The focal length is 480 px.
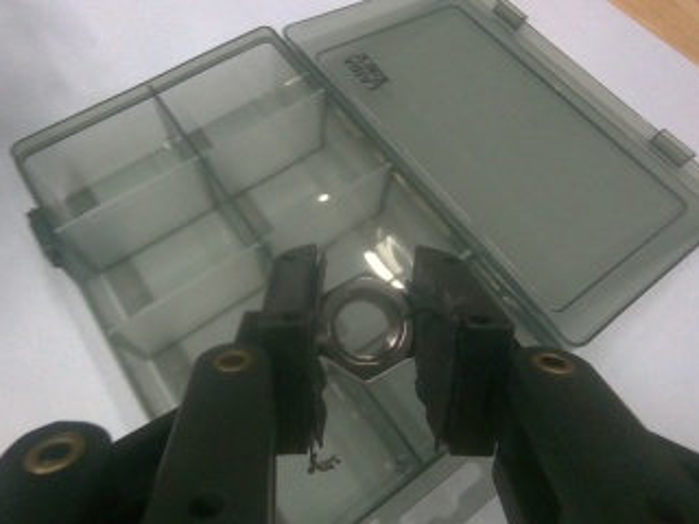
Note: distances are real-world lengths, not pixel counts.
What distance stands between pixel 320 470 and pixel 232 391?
0.451 ft

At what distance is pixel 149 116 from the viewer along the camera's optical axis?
218 mm

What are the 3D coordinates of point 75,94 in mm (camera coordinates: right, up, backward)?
(-153, 93, -253)

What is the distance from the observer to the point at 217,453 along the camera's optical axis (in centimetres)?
5.2

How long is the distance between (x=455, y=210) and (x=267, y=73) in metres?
0.120

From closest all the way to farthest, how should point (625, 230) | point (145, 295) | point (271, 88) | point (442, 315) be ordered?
1. point (442, 315)
2. point (145, 295)
3. point (625, 230)
4. point (271, 88)

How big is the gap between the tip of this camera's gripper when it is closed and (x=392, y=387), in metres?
0.098

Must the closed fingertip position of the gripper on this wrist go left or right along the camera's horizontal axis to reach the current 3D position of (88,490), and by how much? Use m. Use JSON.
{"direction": "left", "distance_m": 0.029}

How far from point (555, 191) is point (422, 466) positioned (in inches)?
6.12

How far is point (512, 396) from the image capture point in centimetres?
6.8

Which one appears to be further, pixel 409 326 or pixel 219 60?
pixel 219 60

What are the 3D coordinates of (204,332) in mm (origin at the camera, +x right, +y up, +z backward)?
(-63, -31, -203)

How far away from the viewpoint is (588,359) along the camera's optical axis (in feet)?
0.692

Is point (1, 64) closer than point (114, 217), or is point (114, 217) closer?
point (114, 217)

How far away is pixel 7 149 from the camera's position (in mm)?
237

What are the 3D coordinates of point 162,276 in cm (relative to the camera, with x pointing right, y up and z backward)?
(-8.6, -0.7, -21.3)

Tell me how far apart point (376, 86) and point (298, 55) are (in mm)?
53

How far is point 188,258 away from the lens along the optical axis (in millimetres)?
217

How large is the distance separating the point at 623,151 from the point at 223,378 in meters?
0.257

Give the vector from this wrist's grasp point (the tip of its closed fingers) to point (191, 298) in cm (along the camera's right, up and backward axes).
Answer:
(-6.2, -0.7, -6.5)

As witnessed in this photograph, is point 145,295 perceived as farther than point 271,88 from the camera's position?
No

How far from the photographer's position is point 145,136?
22.6 centimetres

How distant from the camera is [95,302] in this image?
206 millimetres

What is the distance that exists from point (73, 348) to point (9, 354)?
2.8 centimetres

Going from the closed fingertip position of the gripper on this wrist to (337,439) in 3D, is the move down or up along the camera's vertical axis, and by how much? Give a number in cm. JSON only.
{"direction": "down", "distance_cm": 6.5}

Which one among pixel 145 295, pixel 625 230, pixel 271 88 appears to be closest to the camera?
pixel 145 295

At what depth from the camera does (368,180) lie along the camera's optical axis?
0.194 metres
